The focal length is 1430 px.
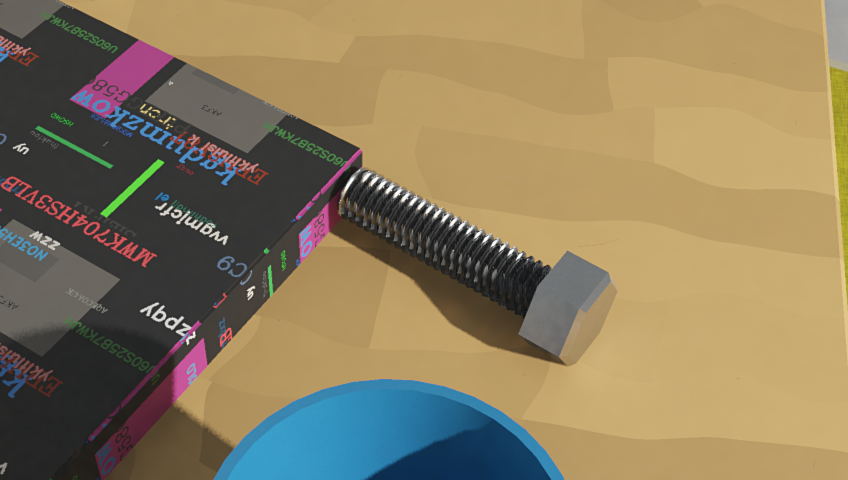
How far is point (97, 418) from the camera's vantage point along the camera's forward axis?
41.9 centimetres

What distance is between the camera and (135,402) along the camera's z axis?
42.9 cm

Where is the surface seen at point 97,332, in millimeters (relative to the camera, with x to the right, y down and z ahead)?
(-100, 28, 439)

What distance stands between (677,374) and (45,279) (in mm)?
205

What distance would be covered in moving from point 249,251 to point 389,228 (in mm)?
48

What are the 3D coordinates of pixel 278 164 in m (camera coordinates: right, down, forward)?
(-0.050, -0.026, 0.487)

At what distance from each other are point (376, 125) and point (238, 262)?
10.0 centimetres

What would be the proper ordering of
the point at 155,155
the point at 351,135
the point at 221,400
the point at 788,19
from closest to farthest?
the point at 221,400 → the point at 155,155 → the point at 351,135 → the point at 788,19

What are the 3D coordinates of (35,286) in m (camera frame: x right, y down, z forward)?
(-0.122, 0.015, 0.450)

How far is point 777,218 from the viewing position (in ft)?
1.677

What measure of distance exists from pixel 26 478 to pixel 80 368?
1.55 inches

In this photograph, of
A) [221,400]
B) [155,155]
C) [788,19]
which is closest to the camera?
[221,400]

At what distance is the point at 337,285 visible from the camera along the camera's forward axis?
485 millimetres

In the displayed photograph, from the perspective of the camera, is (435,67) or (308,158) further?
(435,67)

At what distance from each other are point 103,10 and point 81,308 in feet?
0.560

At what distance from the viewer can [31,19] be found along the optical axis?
0.531 meters

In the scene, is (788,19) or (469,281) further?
(788,19)

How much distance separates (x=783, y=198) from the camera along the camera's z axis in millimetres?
518

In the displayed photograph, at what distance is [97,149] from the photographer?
489mm

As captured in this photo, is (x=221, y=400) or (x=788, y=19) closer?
(x=221, y=400)

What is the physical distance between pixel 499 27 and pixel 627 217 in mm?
108

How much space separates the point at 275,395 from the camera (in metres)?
0.455

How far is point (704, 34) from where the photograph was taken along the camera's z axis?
0.574m
